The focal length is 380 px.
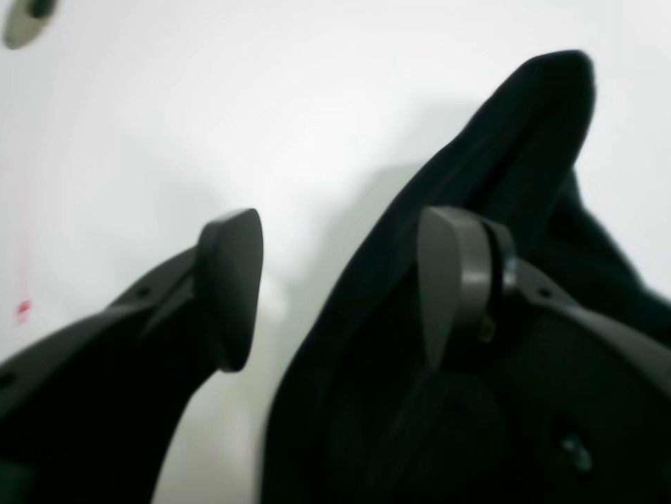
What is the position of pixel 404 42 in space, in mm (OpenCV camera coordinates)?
(38, -116, 210)

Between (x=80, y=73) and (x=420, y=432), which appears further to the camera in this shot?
(x=80, y=73)

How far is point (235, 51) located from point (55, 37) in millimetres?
188

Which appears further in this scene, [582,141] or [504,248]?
[582,141]

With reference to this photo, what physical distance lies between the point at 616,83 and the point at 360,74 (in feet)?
0.412

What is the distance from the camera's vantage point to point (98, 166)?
26.7 cm

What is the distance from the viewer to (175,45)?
271 mm

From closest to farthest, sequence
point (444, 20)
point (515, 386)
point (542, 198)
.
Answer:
point (515, 386) → point (542, 198) → point (444, 20)

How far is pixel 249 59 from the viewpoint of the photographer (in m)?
0.245

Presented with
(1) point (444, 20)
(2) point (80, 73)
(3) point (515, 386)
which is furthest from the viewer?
(2) point (80, 73)

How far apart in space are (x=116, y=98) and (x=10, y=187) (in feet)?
0.355

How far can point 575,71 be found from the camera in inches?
6.76

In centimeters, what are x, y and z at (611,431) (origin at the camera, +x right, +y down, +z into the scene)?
(4.4, 2.9, 5.8)

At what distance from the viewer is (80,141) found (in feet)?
0.918

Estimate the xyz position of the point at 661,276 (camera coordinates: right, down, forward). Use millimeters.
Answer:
(135, 10, 150)

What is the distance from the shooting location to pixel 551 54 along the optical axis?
0.178 metres

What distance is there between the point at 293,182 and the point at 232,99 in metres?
0.077

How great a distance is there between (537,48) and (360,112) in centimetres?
9.3

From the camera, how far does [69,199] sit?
26.9cm

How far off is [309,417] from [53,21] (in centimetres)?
38.5

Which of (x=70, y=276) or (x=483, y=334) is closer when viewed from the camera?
(x=483, y=334)

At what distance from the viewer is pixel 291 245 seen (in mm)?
204

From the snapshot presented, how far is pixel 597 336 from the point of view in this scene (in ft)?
0.202
